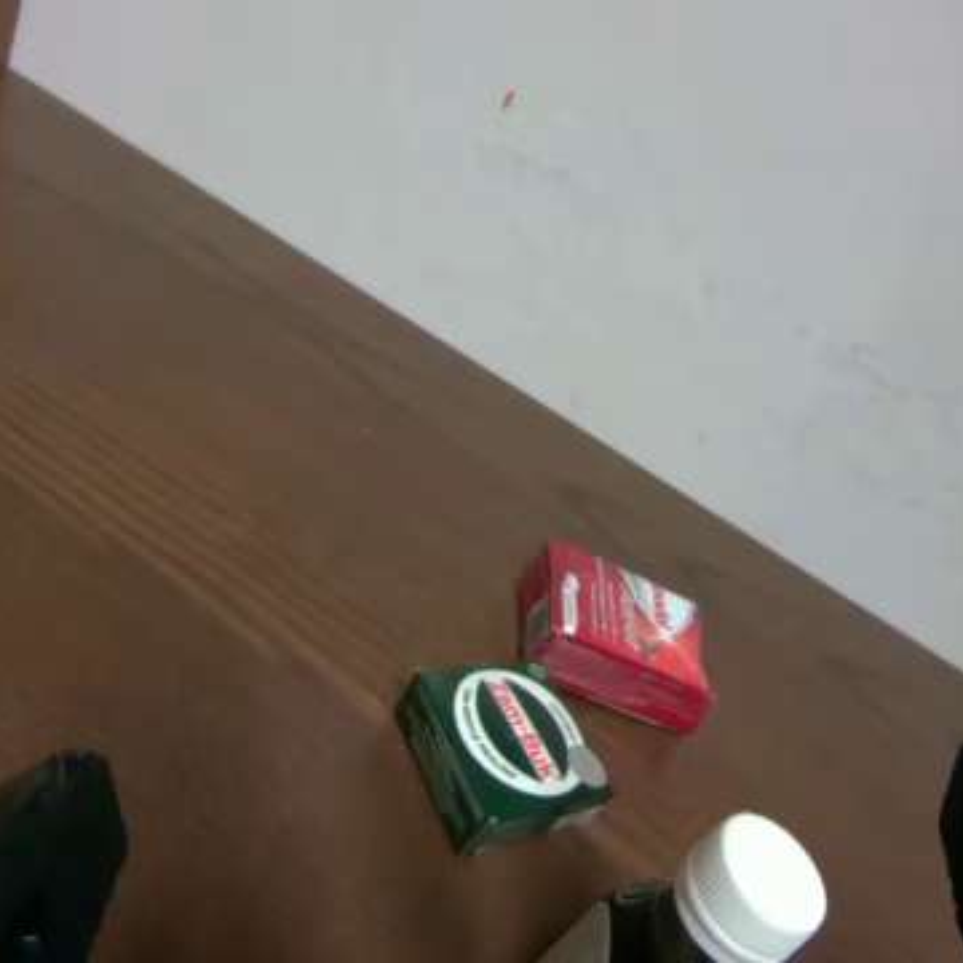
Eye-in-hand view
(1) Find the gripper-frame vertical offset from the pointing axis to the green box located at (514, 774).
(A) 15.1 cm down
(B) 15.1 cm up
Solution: A
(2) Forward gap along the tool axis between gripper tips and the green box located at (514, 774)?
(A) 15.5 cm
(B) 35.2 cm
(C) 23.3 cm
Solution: A
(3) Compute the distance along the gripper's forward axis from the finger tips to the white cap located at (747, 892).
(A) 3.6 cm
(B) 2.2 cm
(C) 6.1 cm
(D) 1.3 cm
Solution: C
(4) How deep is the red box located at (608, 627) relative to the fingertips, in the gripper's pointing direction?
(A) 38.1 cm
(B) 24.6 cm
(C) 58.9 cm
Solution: B
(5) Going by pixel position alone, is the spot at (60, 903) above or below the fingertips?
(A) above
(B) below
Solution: B
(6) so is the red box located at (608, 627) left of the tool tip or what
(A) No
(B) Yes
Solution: A
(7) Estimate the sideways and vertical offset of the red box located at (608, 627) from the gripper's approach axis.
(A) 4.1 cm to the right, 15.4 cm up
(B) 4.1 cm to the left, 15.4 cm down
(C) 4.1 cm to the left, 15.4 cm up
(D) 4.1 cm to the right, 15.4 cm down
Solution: D
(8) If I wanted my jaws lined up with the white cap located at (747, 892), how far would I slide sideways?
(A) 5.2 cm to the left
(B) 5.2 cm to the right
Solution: B
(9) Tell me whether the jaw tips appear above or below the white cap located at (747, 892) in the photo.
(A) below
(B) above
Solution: B
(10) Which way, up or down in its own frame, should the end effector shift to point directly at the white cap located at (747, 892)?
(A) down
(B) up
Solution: A
